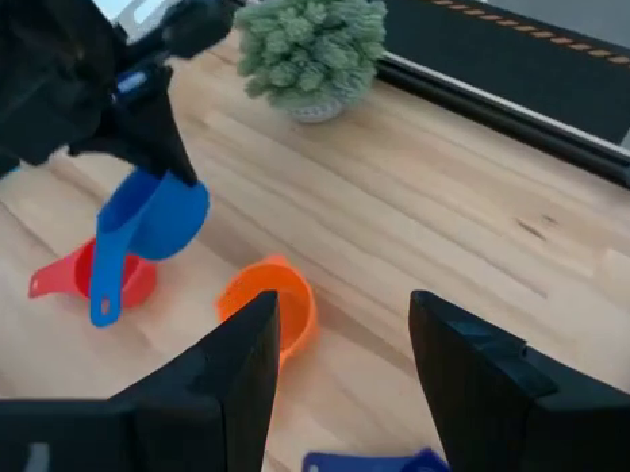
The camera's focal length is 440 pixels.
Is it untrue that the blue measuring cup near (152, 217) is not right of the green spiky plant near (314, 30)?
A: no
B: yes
A
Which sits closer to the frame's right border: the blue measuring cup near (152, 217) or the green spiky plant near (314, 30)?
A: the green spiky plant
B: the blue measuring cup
A
